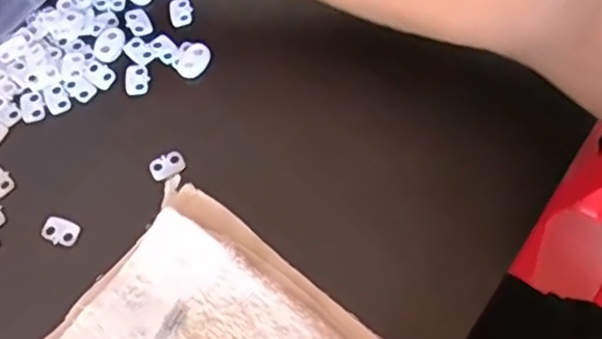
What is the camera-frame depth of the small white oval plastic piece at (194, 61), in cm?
38.0
